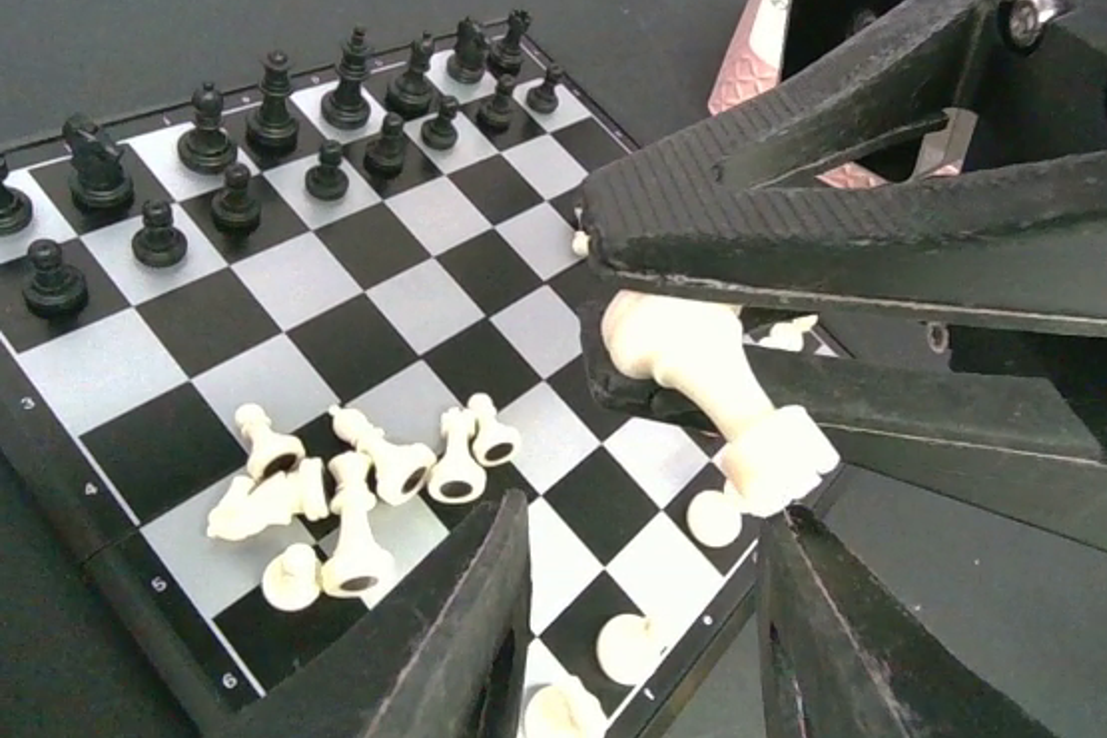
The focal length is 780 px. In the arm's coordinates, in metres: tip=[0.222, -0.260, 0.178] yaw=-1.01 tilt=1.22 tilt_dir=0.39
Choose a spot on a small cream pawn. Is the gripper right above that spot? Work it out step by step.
Small cream pawn: pixel (499, 441)
Where the gripper would land: (646, 546)
Offset right in the image ≈ 0.009 m, ignoring height (the point only appears left of the landing spot because of the viewpoint)
Offset up in the image ≈ 0.089 m
Image right, in the arm's axes = (cos(yaw), sin(yaw)) = (cos(-1.01), sin(-1.01)) = (0.532, -0.847)
Image up, in the arm's axes = (-sin(yaw), cos(yaw)) = (0.847, 0.532)
Move = offset right × image right + offset up × image up = 0.009 × (0.532, -0.847) + 0.089 × (0.847, 0.532) = (0.080, 0.040) m
Goal = tip + move = (0.222, -0.260) + (0.080, 0.040) = (0.302, -0.220) m
Distance to move = √(0.080² + 0.040²) = 0.089 m
Lined up (within 0.02 m)? 0.089 ≥ 0.02, so no
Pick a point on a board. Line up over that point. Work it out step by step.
Board: pixel (427, 290)
Where the gripper would land: (646, 546)
Offset right in the image ≈ -0.024 m
Offset up in the image ≈ 0.151 m
Image right, in the arm's axes = (cos(yaw), sin(yaw)) = (cos(-1.01), sin(-1.01)) = (0.532, -0.847)
Image up, in the arm's axes = (-sin(yaw), cos(yaw)) = (0.847, 0.532)
Move = offset right × image right + offset up × image up = -0.024 × (0.532, -0.847) + 0.151 × (0.847, 0.532) = (0.115, 0.101) m
Goal = tip + move = (0.222, -0.260) + (0.115, 0.101) = (0.337, -0.159) m
Distance to move = √(0.115² + 0.101²) = 0.153 m
Already lined up (within 0.02 m)? 0.153 ≥ 0.02, so no
